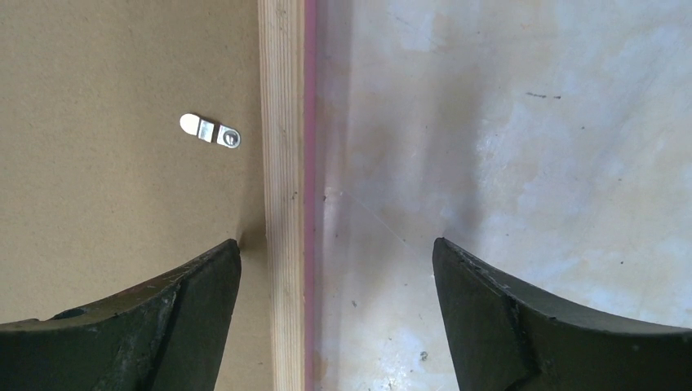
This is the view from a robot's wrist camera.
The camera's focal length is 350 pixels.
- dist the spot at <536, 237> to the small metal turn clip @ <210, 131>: 0.144 meters.
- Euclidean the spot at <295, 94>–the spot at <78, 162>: 0.108 meters.
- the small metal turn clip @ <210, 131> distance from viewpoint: 0.146 meters.
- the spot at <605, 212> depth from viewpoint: 0.140 meters.
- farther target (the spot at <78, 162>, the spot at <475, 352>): The spot at <78, 162>.
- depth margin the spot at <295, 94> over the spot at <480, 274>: 0.035 meters.
